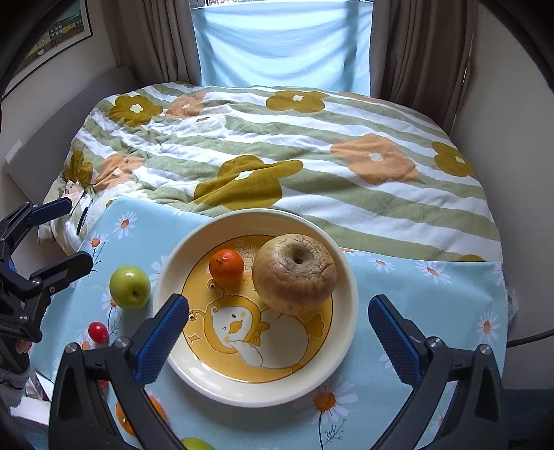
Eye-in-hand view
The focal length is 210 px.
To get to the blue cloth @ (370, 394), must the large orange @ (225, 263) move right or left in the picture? right
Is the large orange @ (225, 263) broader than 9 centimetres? no
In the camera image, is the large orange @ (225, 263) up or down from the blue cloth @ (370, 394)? up
